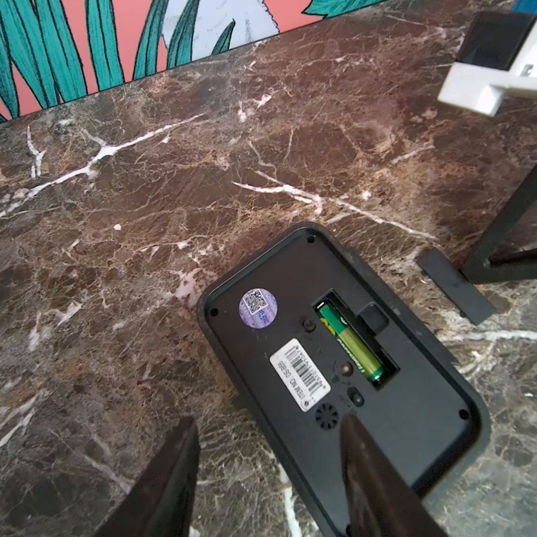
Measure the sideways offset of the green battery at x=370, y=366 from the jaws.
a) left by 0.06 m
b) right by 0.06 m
b)

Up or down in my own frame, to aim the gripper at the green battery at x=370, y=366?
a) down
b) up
a)

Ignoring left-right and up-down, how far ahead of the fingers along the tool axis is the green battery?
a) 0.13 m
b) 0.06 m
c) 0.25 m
b)

